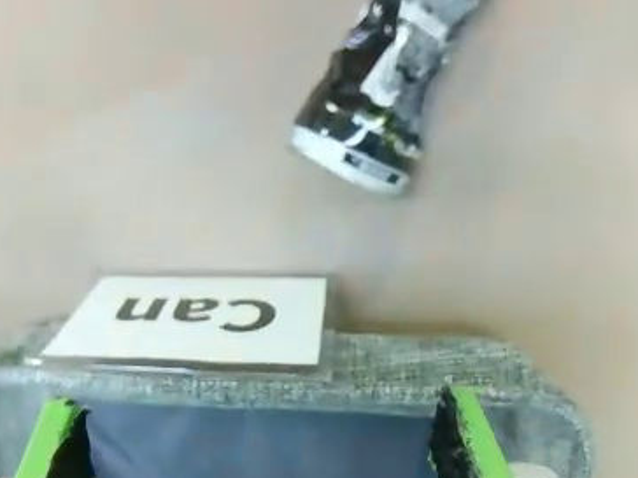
> Give me the depth of the surface at <55, 97>.
12.0in
> Guess how far the surface at <146, 309> is from the lens.
10.8in
> Find the real distance, not the image one, between the surface at <48, 77> and the surface at <474, 84>.
8.5in
> Depth reading at the surface at <48, 77>?
12.0in
> Length of the straight line joining the surface at <230, 231> and the surface at <270, 263>?
1.0in
